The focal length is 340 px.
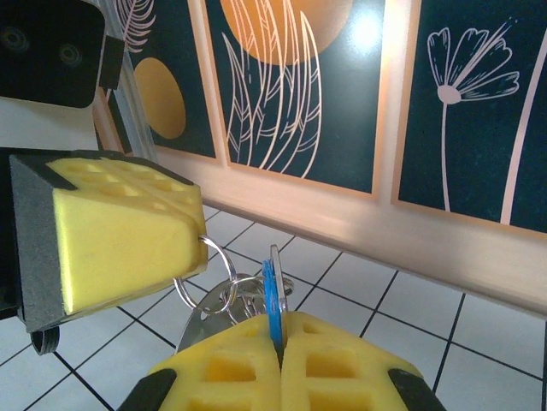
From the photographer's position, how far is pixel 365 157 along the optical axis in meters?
0.527

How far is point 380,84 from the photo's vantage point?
463 millimetres

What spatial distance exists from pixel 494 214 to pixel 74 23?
504 mm

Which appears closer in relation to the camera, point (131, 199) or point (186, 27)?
point (131, 199)

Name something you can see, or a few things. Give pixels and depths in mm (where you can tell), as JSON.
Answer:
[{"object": "flat metal tag", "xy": [197, 324]}, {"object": "silver split keyring", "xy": [218, 247]}, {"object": "keys", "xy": [271, 295], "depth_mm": 80}]

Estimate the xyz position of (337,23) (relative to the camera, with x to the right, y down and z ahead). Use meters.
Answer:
(0.087, -0.253, 0.457)

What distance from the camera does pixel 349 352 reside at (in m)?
0.070

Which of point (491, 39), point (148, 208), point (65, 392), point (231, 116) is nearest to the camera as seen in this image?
point (148, 208)

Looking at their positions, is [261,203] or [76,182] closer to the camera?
[76,182]

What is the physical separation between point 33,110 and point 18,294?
0.073 m

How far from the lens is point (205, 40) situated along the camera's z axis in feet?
1.975

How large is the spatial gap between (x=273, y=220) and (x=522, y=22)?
495 millimetres

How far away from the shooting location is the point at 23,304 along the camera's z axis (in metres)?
0.113

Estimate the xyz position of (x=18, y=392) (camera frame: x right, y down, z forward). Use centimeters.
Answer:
(-32.6, 23.5, 42.9)

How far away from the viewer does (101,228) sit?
0.291ft

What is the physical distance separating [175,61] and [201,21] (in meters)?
0.111

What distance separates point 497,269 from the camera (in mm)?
486

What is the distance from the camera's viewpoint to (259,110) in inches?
23.88
